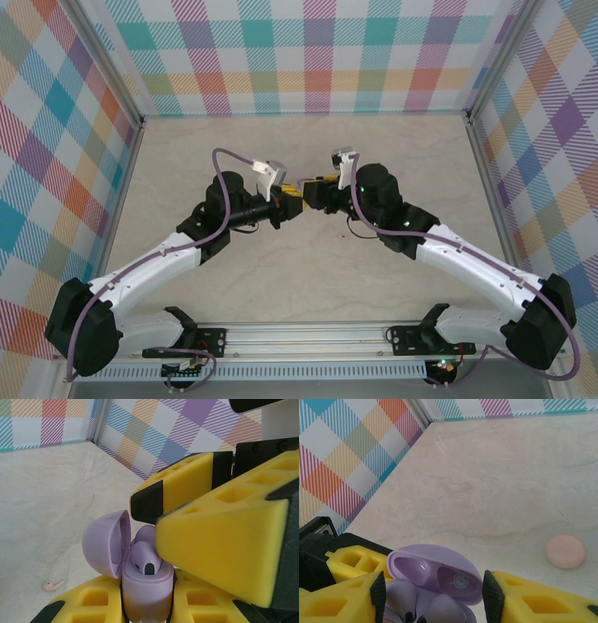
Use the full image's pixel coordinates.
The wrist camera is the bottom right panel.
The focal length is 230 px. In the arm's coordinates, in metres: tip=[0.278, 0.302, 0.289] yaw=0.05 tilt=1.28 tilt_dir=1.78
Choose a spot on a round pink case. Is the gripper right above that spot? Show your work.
Round pink case: at (565, 551)
Going straight down, the gripper lands at: (445, 593)
Offset right in the picture: about 0.079 m
Offset up in the picture: about 0.129 m
Picture right, in the arm's axes = (cos(yaw), sin(yaw)) = (cos(0.05), sin(0.05)) = (0.999, 0.050)
Picture up, in the arm's axes = (-sin(yaw), cos(yaw)) = (-0.050, 0.999)
Move = offset right * picture right + offset up * picture up = 0.079 * (0.999, 0.050) + 0.129 * (-0.050, 0.999) = (0.072, 0.133) m
New position = tip + move = (0.278, 0.302) + (0.072, 0.133) = (0.350, 0.435) m
Distance to move = sqrt(0.072^2 + 0.133^2) = 0.151 m
Lined up (within 0.02 m)? 0.151 >= 0.02, so no
